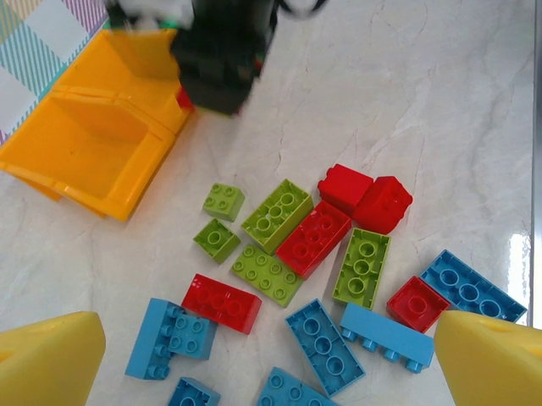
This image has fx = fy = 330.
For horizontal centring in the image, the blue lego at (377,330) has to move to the left.
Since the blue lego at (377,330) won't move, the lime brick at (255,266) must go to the right in the image to meet it.
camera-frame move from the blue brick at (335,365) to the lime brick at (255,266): 2.5 inches to the left, 2.5 inches up and 2.3 inches forward
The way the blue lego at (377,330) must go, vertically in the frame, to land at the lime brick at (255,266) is up.
